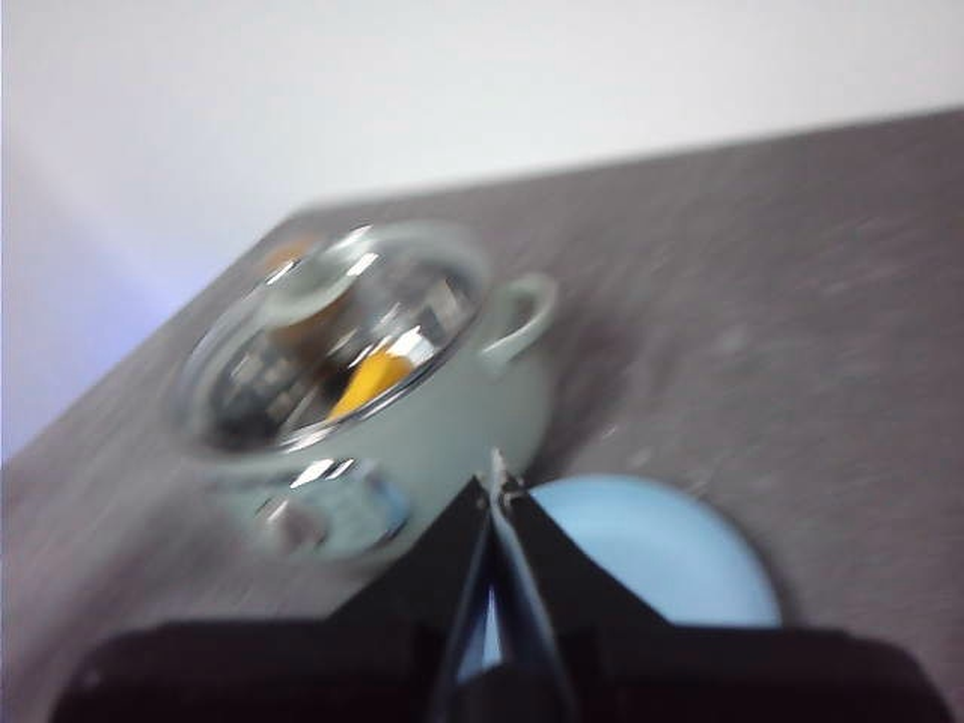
### Tell me how the hand must move, in its own frame, to be at the plate @ (x=649, y=549). (in mm) Just the number. Count right and down and forward as positive.
[+90, +170, +209]

